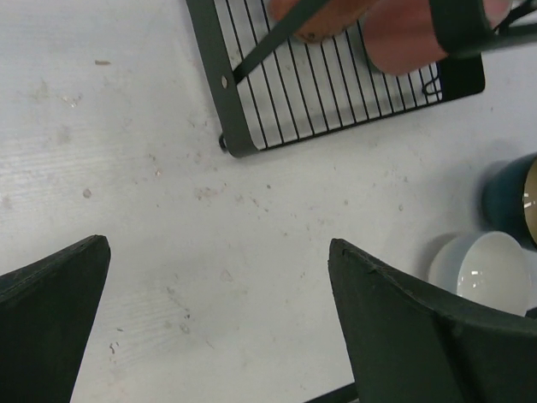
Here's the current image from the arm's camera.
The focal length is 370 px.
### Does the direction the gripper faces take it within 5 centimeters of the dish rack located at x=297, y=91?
No

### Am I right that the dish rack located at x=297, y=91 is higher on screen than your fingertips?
Yes

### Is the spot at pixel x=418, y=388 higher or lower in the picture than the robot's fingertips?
Lower

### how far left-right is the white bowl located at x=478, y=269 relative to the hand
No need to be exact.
Right by 29 centimeters

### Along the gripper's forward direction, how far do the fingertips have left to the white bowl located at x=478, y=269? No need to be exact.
Approx. 13 centimeters

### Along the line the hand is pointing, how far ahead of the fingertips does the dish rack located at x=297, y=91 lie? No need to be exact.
Approx. 25 centimeters

